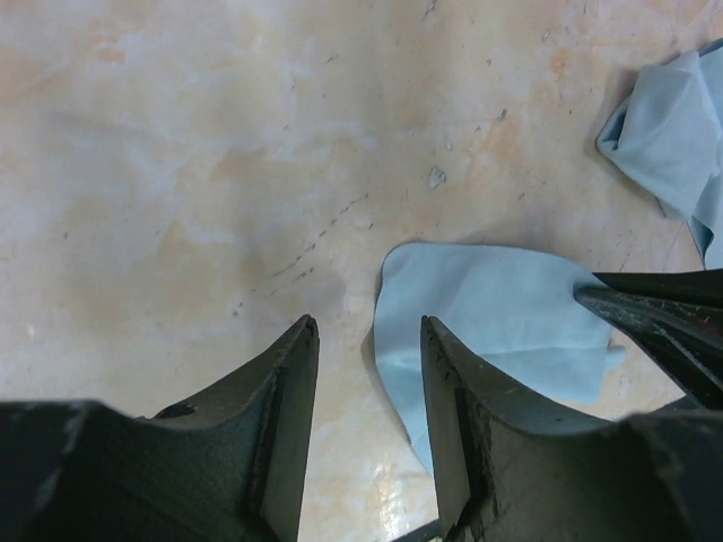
- Are my fingertips within 2.2in of the light blue cloth at <503, 298>? Return a boolean.
- False
